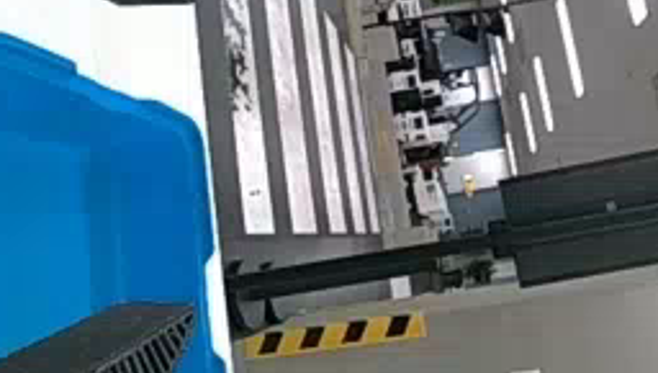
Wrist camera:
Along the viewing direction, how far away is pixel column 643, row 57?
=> The depth at pixel column 643, row 57 is 4.24 metres.
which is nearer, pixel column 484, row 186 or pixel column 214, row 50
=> Comparing pixel column 484, row 186 and pixel column 214, row 50, the smaller distance from the camera belongs to pixel column 214, row 50.
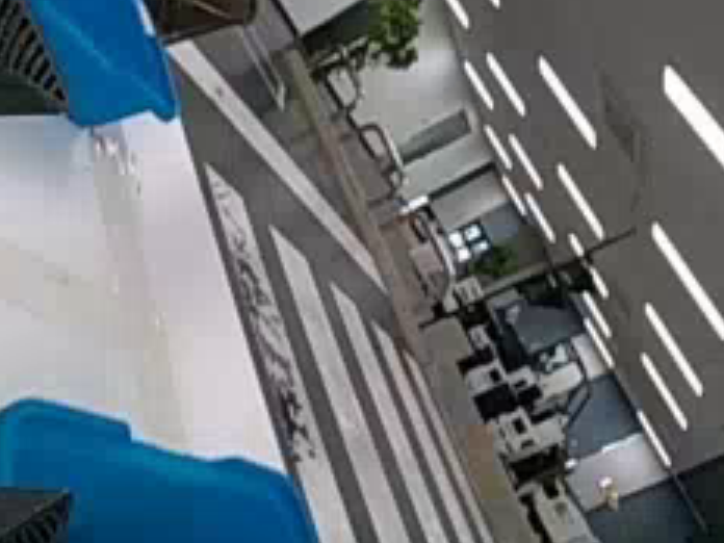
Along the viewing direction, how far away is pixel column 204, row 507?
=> The depth at pixel column 204, row 507 is 0.36 metres.
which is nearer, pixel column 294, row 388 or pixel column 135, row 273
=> Comparing pixel column 294, row 388 and pixel column 135, row 273, the smaller distance from the camera belongs to pixel column 135, row 273.
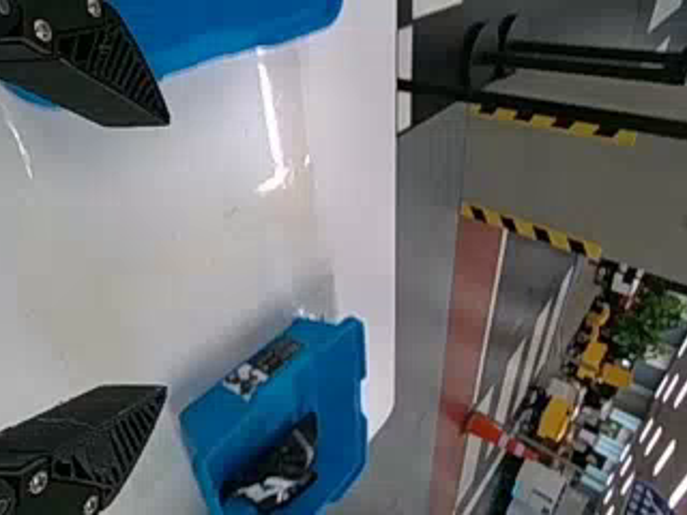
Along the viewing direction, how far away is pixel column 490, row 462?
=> The depth at pixel column 490, row 462 is 6.85 metres.
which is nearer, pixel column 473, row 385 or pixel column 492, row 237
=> Comparing pixel column 473, row 385 and pixel column 492, row 237, the smaller distance from the camera belongs to pixel column 492, row 237.
